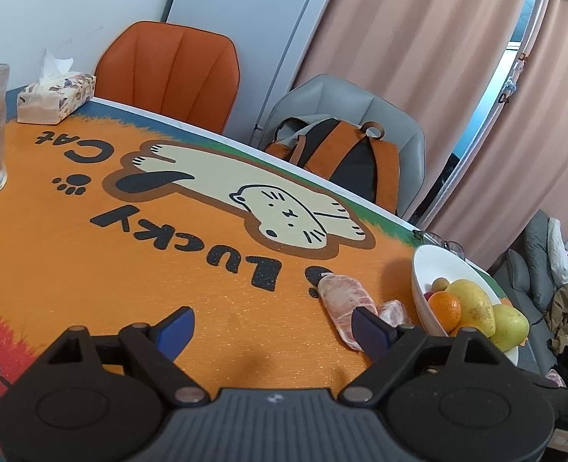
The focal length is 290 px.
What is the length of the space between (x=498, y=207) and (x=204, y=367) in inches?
77.16

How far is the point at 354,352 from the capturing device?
0.733 feet

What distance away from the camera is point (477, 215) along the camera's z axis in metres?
1.528

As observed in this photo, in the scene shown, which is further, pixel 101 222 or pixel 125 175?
pixel 125 175

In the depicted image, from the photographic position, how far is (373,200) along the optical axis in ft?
2.219

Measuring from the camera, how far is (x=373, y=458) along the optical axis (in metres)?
0.039

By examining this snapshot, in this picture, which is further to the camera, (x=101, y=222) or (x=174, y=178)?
(x=174, y=178)

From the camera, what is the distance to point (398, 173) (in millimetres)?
706

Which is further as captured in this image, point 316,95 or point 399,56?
point 399,56

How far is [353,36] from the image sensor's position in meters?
1.147

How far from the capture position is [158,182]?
0.966ft

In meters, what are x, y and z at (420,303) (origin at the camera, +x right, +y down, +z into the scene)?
(0.139, 0.072, 0.261)

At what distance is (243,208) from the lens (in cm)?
32.0

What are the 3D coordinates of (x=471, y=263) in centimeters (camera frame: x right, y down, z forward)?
(38.2, 6.2, 49.2)

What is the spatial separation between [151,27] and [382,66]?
1.072 metres

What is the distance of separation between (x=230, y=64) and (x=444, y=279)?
2.820 ft

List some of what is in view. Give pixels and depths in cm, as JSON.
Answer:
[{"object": "bowl", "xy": [427, 262], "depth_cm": 33.8}, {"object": "segments", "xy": [344, 300], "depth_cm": 24.5}, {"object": "tissue box", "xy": [55, 96], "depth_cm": 27.7}]

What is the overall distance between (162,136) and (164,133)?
0.012 meters
